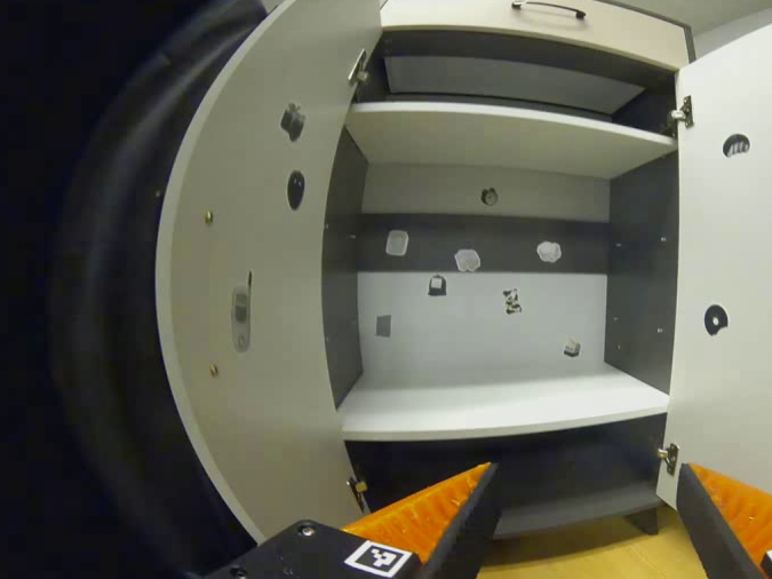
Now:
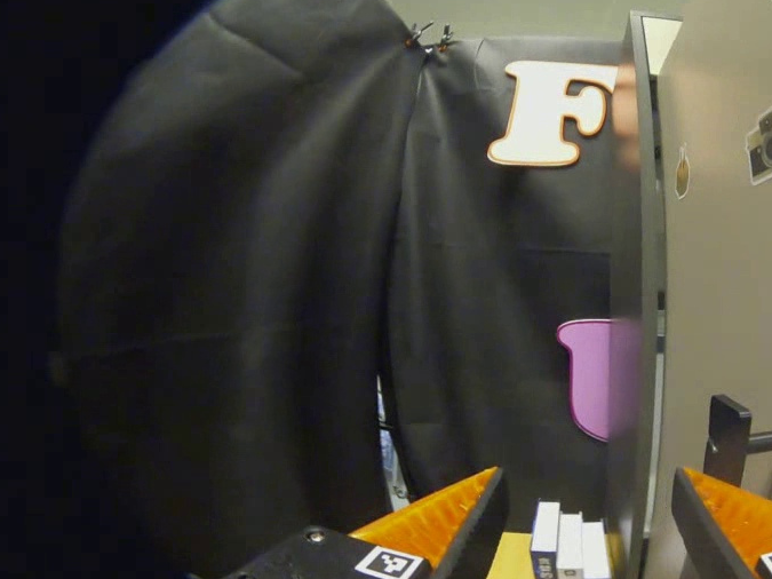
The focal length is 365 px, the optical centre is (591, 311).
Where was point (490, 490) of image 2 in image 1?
on the gripper
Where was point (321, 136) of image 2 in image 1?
out of view
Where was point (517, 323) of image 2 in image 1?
hidden
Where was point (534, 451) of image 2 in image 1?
hidden
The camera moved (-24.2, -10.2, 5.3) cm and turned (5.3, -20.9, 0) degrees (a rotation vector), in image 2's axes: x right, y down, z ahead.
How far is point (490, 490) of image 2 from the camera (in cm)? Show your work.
Same point in image 1: it moves with the camera, so can't triangulate
Depth ≈ 11.5 cm
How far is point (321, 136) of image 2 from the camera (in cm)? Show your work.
Same point in image 1: out of view, so can't triangulate
Depth ≈ 36.4 cm
